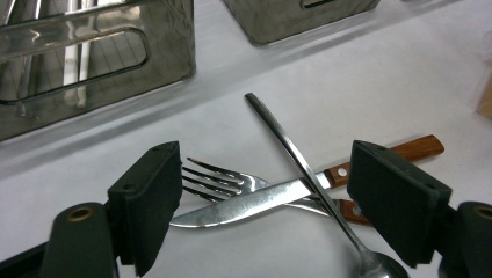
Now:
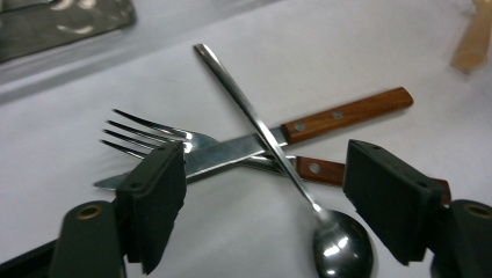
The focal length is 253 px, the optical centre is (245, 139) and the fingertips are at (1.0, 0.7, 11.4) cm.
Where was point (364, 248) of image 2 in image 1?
out of view
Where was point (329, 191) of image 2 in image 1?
[370, 233]
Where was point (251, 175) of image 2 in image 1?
[300, 215]
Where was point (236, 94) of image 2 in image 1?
[283, 138]
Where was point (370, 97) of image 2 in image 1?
[404, 144]
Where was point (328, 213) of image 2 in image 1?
[372, 254]
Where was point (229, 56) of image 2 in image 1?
[276, 103]
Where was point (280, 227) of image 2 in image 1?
[326, 264]
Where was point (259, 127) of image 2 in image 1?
[304, 169]
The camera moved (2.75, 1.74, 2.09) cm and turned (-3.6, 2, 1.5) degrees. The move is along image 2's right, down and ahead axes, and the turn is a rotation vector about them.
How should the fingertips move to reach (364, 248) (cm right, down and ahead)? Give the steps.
Match in image 1: out of view, so can't triangulate
Depth by eye ≈ 13.1 cm
Right of the camera = (x − centre x) × depth ÷ focal length = (364 − 245) × 13.1 ÷ 253 = 6.2 cm
Down from the camera = (y − centre y) × depth ÷ focal length = (248 − 139) × 13.1 ÷ 253 = 5.6 cm
From the fingertips = (right, down, depth) − fingertips = (6.2, 5.6, 13.1) − (1.0, 0.7, 11.4) = (5.2, 4.9, 1.7) cm
Between the fingers? no
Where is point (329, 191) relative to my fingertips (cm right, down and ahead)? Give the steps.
Match in image 1: (370, 233)
Lens distortion: small
With the camera's turn undone = (370, 233) rotated by (3.6, -2, -1.5) degrees = (359, 211)
Disparity in x = 359 − 329 = 30 px
Pixels from centre = 359 − 245 = 114 px
Depth = (focal length × move right − pixels from centre × move ahead) ÷ disparity = (253 × 2.75 − 114 × 2.09) ÷ 30 = (695.75 − 238.26) ÷ 30 = 457.49 ÷ 30 = 15.2 cm
Right of the camera = (x − centre x) × depth ÷ focal length = (329 − 245) × 15.2 ÷ 253 = 5.0 cm
Down from the camera = (y − centre y) × depth ÷ focal length = (191 − 139) × 15.2 ÷ 253 = 3.1 cm
From the fingertips = (right, down, depth) − fingertips = (5.0, 3.1, 15.2) − (1.0, 0.7, 11.4) = (4.0, 2.4, 3.8) cm
Between the fingers? no
